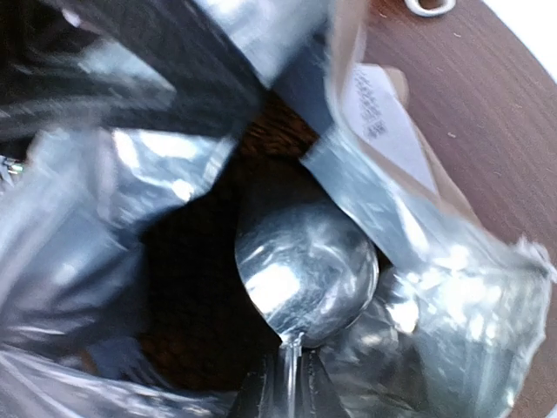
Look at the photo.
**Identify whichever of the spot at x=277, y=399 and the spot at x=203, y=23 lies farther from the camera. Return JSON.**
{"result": "spot at x=277, y=399"}

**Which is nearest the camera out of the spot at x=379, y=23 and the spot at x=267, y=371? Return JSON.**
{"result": "spot at x=267, y=371"}

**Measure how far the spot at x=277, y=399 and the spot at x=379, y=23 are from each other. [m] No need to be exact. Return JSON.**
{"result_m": 0.45}

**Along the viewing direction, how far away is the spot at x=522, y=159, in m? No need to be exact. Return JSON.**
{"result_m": 0.33}

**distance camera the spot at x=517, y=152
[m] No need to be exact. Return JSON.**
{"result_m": 0.33}

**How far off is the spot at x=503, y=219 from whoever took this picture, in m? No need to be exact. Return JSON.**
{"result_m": 0.32}

